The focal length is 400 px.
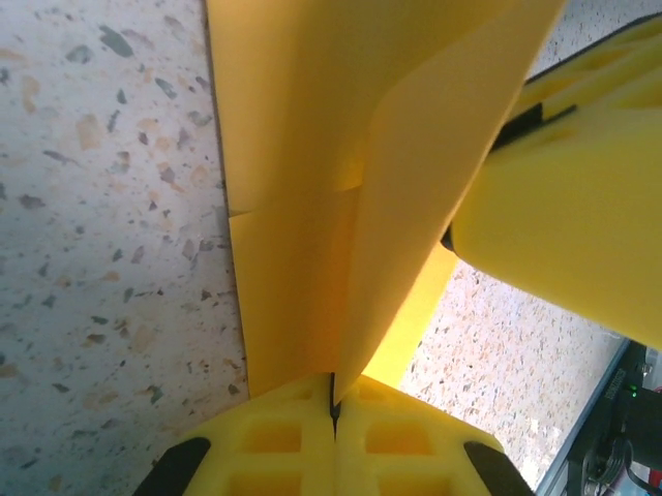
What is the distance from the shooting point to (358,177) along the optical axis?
9.6 cm

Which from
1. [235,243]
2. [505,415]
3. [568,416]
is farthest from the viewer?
[568,416]

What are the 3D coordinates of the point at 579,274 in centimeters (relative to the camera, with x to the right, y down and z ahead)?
(3.3, 0.4, 5.3)

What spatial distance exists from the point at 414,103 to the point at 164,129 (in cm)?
4.5

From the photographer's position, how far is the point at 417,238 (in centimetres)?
7.0

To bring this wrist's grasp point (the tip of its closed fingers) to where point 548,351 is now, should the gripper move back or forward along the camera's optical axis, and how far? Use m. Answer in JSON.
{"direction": "forward", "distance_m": 0.136}

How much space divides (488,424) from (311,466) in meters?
0.158

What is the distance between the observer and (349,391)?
80 millimetres

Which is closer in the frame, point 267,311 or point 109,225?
point 109,225

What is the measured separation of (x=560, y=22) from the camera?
178mm

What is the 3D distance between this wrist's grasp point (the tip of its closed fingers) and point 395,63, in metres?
0.079

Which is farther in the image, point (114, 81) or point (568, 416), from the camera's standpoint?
point (568, 416)

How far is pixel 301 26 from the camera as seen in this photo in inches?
3.25

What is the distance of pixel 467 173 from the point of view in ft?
0.200

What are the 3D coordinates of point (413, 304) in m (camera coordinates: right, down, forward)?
(0.026, 0.018, 0.127)

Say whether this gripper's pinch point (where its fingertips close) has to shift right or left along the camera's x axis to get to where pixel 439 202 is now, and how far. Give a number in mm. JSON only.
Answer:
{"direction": "right", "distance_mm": 16}

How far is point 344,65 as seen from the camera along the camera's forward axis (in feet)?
0.295

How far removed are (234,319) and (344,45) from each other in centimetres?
6.5

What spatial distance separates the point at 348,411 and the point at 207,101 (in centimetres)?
6.2

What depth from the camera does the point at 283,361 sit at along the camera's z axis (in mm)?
93

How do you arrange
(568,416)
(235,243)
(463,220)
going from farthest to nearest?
(568,416), (235,243), (463,220)

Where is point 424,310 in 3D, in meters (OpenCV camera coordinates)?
(0.031, 0.021, 0.132)

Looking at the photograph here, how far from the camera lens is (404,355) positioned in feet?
0.424

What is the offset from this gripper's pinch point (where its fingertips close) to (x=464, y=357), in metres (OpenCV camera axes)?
(0.052, 0.009, 0.066)

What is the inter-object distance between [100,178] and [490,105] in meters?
0.062

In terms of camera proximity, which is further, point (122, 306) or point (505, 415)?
point (505, 415)

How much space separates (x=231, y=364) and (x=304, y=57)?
0.220 ft
